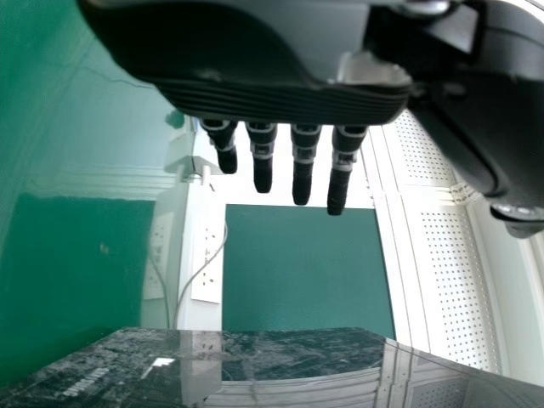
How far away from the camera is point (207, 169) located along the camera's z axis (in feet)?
2.540

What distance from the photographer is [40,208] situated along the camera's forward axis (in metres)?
0.187

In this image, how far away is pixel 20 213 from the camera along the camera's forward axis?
0.164m
